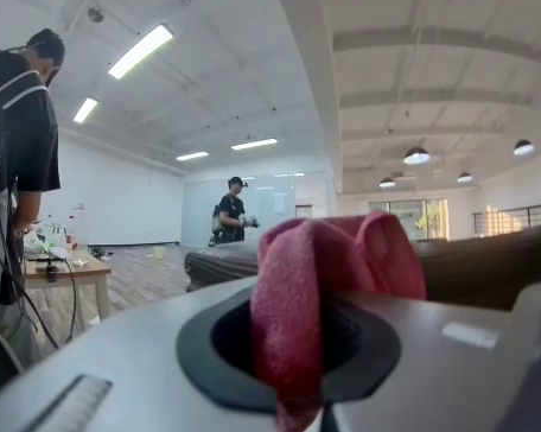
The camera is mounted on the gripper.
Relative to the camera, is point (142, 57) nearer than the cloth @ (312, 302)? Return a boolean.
false
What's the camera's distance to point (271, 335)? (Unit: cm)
8
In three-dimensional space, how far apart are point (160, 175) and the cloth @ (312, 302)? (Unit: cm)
676
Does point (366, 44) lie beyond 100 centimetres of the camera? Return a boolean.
true
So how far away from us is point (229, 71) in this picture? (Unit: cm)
263
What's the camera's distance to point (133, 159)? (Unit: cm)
456
